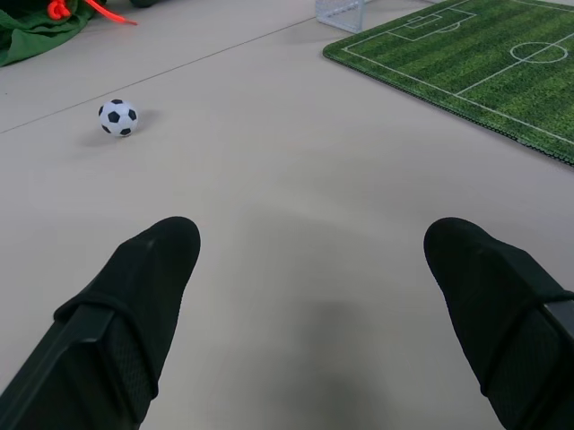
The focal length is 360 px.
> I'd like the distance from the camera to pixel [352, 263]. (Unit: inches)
around 5.4 in
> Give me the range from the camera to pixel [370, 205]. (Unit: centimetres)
around 15.9 cm
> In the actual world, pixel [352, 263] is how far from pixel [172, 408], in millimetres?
around 78 mm
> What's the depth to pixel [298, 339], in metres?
around 0.118 m
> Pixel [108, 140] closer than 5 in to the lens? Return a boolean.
false
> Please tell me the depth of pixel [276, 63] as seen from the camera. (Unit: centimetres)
around 29.0 cm
